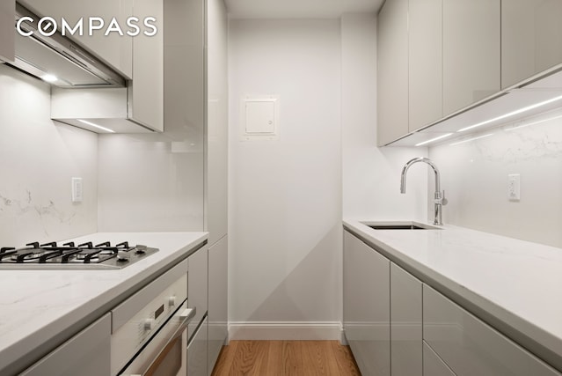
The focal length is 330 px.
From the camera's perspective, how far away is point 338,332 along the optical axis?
2.57 meters

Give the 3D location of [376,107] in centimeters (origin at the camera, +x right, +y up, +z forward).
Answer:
(74, 61, 253)

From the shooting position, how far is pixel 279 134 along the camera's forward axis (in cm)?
259

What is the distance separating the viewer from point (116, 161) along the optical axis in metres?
1.85

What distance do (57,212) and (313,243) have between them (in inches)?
67.1

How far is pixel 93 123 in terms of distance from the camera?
158 centimetres

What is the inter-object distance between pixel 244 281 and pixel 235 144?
1.07 meters

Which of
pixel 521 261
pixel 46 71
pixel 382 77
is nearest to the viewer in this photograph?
pixel 521 261

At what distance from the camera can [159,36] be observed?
176 centimetres

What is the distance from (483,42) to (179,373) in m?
1.64

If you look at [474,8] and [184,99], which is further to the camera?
[184,99]

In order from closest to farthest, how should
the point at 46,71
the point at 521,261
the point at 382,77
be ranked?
the point at 521,261 → the point at 46,71 → the point at 382,77

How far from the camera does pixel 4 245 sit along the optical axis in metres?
1.22

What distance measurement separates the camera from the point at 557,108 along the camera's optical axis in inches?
50.2

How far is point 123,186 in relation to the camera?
1851 millimetres

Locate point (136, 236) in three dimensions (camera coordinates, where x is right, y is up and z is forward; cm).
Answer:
(-74, -25, 170)

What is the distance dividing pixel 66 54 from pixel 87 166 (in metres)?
0.80

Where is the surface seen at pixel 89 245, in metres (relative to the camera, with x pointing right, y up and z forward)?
(-0.74, -0.22, 1.27)

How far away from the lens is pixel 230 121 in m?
2.59

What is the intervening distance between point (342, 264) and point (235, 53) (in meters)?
1.85

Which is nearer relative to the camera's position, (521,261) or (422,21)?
(521,261)

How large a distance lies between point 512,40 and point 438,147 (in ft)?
4.48

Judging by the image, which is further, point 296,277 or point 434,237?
point 296,277
